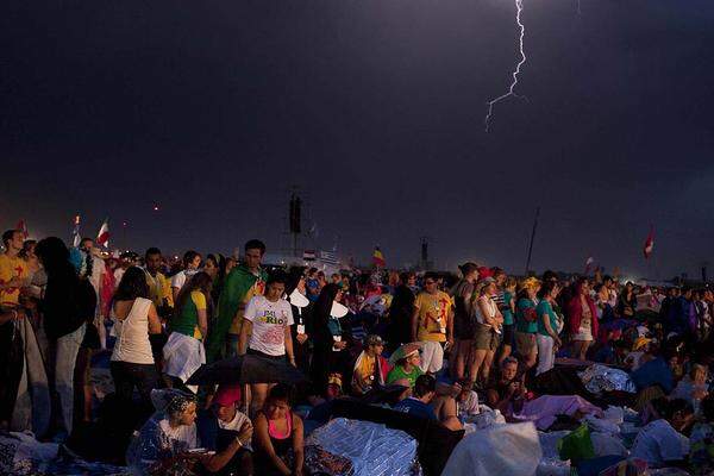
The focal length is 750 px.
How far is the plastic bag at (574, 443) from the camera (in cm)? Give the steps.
Endpoints: (581, 423), (581, 461)
Real span ≈ 30.3 cm
Apparent span = 461 - 423 = 38 px
Distance from the camera = focal length × real span / apparent span = 750 × 30.3 / 38 = 598.0 cm
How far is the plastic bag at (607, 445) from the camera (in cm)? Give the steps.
Endpoints: (592, 443), (624, 443)
Real span ≈ 27.3 cm
Apparent span = 624 - 592 = 32 px
Distance from the camera = focal length × real span / apparent span = 750 × 27.3 / 32 = 639.8 cm
